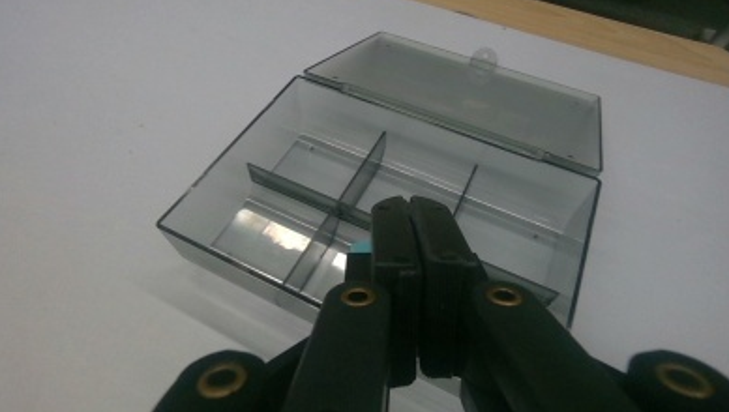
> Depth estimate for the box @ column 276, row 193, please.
About 24.4 centimetres.
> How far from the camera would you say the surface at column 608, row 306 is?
About 21.6 centimetres.
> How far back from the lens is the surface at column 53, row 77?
About 31.3 centimetres.
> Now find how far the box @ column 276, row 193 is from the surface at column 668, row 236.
About 23.4 centimetres.
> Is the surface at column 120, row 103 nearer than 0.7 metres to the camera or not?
Yes.
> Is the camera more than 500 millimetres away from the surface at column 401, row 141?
No.
